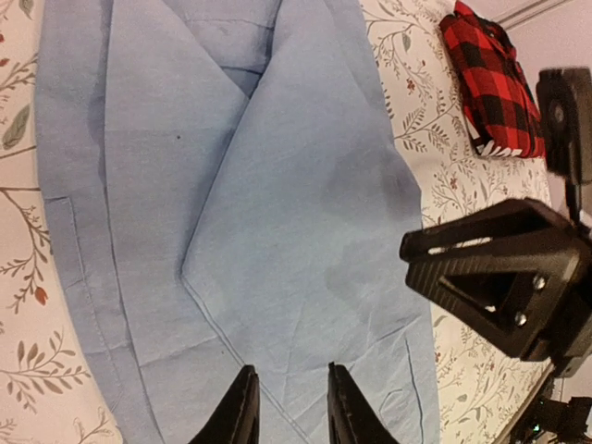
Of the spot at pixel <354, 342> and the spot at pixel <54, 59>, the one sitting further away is the spot at pixel <354, 342>.
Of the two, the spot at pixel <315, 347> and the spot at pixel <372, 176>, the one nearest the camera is the spot at pixel <315, 347>.
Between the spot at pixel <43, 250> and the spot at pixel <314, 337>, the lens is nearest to the spot at pixel <43, 250>.
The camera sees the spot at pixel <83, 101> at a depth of 6.0 in.
